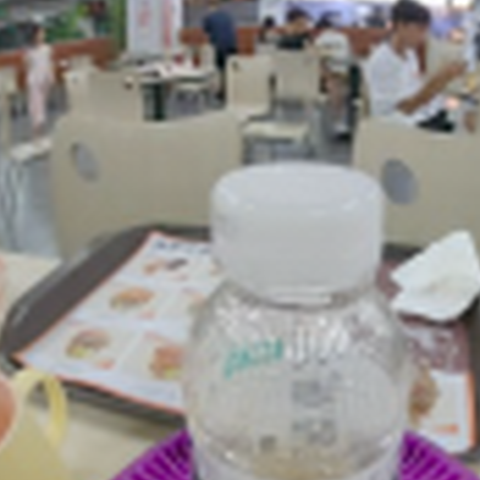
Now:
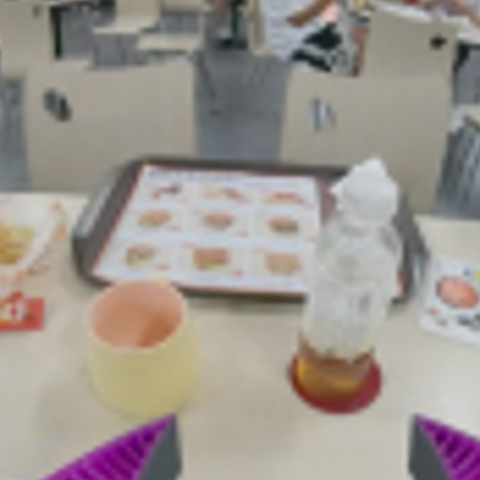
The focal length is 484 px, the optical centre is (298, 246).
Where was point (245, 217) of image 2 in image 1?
hidden
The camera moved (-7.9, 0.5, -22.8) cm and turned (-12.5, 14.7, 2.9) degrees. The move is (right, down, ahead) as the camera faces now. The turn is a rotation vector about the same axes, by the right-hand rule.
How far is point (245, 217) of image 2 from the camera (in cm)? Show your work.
Same point in image 1: hidden, so can't triangulate
Depth by eye: about 64.0 cm
